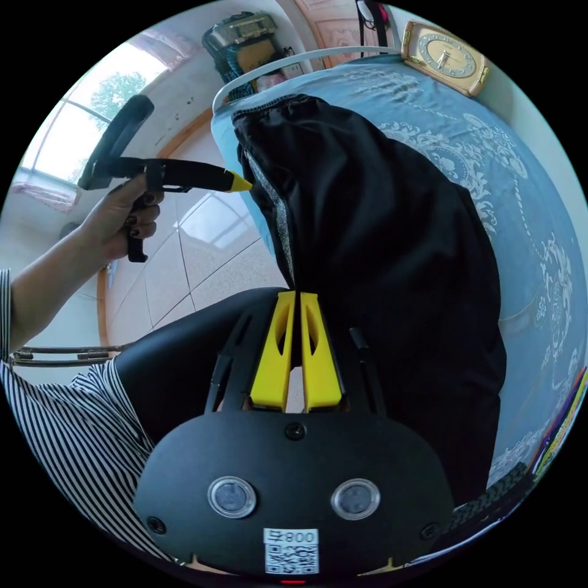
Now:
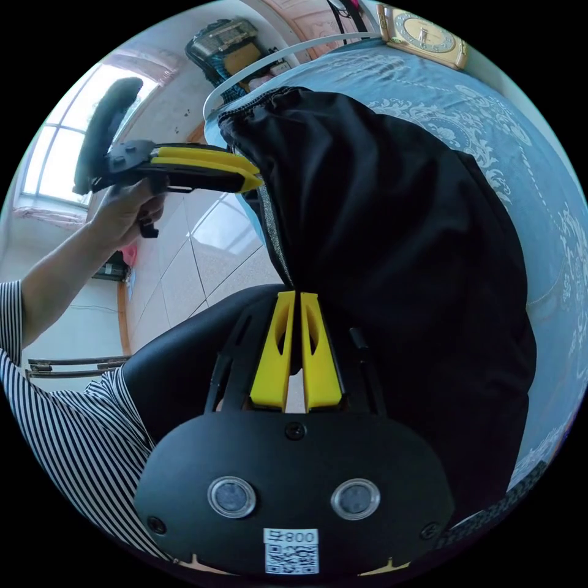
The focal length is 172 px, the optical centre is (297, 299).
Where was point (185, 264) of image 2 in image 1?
[171, 256]
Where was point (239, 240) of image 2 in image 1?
[225, 234]
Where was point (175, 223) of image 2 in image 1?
[163, 212]
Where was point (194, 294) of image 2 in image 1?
[178, 286]
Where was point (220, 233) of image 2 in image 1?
[207, 225]
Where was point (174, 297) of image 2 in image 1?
[157, 288]
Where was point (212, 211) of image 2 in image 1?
[202, 203]
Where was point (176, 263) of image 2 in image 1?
[162, 253]
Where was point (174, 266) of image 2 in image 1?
[159, 256]
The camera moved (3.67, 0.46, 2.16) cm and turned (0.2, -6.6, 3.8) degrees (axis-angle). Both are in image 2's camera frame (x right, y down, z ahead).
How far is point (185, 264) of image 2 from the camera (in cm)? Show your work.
Match in image 1: (171, 256)
Lens distortion: too large to triangulate
Estimated depth ≈ 153.2 cm
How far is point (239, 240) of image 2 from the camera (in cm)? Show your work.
Match in image 1: (225, 234)
Lens distortion: too large to triangulate
Estimated depth ≈ 123.5 cm
